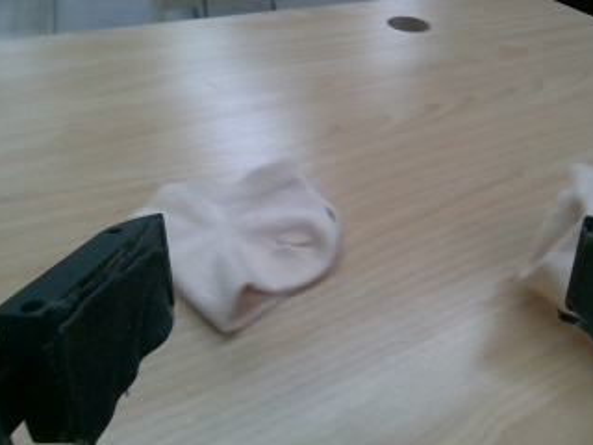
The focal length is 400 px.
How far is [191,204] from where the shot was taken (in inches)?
8.45

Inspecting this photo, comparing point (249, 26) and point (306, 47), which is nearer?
point (306, 47)

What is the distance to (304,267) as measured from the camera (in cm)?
19.7

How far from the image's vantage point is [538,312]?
18.4 cm

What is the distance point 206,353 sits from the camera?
17.3 centimetres

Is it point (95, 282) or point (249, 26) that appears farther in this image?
point (249, 26)

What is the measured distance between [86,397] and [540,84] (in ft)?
1.348

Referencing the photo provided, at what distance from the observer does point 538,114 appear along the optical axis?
31.2cm

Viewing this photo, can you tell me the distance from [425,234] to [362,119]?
0.396ft

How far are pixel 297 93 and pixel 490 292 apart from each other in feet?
0.710

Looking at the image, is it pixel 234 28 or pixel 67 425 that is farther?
pixel 234 28

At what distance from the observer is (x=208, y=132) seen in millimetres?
288

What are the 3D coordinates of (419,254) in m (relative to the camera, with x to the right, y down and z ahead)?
(0.066, 0.017, 0.209)

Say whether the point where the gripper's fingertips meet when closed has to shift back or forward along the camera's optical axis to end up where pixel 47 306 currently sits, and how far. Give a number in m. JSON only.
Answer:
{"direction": "back", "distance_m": 0.054}

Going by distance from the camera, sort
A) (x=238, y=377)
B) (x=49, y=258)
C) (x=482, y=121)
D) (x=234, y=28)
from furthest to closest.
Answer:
(x=234, y=28) > (x=482, y=121) > (x=49, y=258) > (x=238, y=377)

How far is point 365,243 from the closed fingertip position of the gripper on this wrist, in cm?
10.5

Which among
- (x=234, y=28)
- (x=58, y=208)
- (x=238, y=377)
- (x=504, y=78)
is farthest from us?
(x=234, y=28)

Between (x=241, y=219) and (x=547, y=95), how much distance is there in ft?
0.974

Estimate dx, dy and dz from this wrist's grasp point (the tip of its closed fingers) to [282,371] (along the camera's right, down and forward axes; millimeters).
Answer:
(-24, 54, 54)

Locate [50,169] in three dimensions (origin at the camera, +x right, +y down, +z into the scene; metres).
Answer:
(-0.150, -0.032, 0.258)

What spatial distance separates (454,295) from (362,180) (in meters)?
0.094

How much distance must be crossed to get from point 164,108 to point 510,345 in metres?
0.277

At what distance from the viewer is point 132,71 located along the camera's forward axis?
352mm

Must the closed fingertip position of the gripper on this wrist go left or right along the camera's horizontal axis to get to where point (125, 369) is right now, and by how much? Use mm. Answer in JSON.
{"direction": "left", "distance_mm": 49}

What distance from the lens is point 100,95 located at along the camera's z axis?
1.053 ft

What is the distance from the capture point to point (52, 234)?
220 millimetres

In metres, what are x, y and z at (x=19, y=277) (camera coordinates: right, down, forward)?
(-0.131, 0.026, 0.201)
